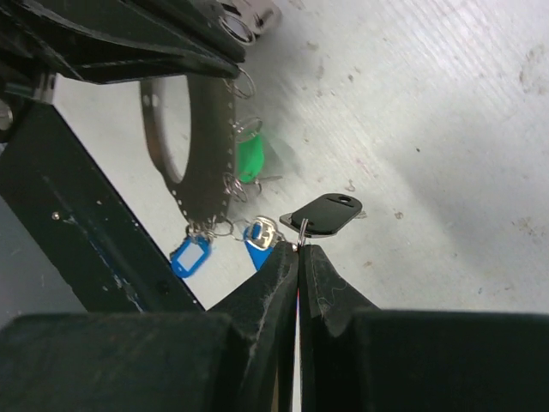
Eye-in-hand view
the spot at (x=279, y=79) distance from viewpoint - 25.3 centimeters
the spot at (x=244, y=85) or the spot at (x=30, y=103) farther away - the spot at (x=30, y=103)
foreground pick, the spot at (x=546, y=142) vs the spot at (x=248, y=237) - the spot at (x=546, y=142)
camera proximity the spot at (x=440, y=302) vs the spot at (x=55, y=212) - the spot at (x=440, y=302)
